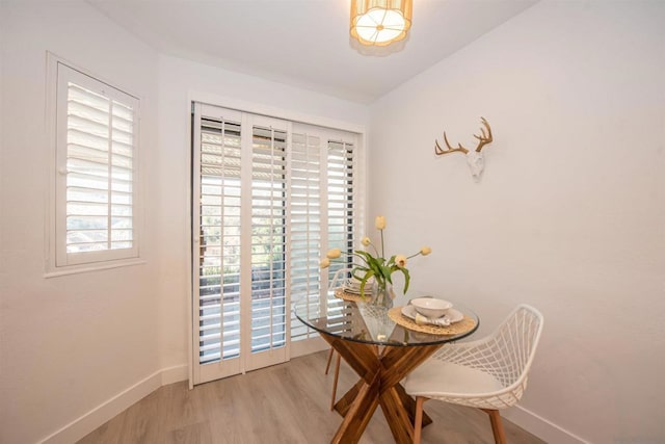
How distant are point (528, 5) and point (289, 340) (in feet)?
9.65

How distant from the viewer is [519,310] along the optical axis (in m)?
1.51

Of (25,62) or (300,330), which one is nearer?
(25,62)

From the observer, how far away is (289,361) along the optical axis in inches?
95.8

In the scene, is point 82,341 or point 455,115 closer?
point 82,341

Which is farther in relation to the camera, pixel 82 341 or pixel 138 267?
pixel 138 267

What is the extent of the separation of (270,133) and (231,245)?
1.02 metres

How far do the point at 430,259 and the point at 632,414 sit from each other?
128 cm

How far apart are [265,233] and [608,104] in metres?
2.27

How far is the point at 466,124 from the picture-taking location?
1.96 m

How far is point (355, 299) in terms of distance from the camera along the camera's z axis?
1.66 m

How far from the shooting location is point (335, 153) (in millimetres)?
2705

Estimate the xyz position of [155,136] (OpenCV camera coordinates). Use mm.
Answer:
(-1311, -630, 1979)

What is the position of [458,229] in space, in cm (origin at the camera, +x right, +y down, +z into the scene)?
(95, 5, 201)

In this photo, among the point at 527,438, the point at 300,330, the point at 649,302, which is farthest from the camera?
the point at 300,330

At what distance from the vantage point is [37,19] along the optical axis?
1.34 metres

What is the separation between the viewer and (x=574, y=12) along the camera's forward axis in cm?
142

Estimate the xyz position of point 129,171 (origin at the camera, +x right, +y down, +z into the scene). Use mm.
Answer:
(-1362, -341, 1794)

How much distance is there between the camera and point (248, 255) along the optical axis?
87.5 inches

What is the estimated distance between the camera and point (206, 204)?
2.07 m

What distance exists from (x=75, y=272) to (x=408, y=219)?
2.38 meters

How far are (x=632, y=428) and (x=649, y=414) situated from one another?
0.12 meters

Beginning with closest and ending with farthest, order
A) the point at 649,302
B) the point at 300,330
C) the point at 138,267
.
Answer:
the point at 649,302 < the point at 138,267 < the point at 300,330
